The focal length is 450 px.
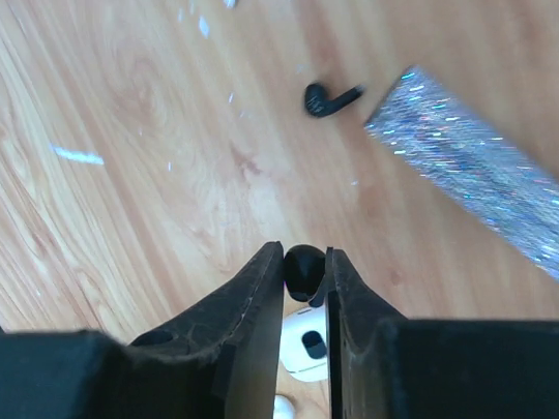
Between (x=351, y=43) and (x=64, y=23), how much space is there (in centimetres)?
15.4

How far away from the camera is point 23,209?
28.6cm

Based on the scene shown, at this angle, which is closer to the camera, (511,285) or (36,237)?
(511,285)

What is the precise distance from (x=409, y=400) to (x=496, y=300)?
261mm

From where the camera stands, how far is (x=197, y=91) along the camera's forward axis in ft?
0.809

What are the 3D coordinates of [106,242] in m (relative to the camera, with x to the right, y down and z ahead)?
(-0.106, 0.020, 0.285)

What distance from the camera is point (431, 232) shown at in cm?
25.1

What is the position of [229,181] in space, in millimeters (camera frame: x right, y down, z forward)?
(-28, -16, 260)

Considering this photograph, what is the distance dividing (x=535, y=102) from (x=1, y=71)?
29.3 cm

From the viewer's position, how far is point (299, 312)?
0.875 feet

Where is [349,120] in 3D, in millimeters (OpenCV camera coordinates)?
(38, -48, 238)

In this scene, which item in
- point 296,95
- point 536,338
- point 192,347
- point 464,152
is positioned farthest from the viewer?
point 296,95

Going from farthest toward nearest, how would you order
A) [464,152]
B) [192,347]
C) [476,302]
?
1. [476,302]
2. [464,152]
3. [192,347]

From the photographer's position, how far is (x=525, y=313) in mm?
257

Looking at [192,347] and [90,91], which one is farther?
[90,91]

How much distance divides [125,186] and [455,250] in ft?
0.649

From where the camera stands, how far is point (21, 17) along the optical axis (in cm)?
24.9

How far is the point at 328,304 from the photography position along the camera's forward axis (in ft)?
0.305

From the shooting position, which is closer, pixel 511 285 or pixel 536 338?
pixel 536 338

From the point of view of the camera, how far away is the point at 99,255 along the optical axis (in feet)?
0.946

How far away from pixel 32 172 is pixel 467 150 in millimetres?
246

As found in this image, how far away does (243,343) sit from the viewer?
0.074 m

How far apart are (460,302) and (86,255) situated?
9.18 inches
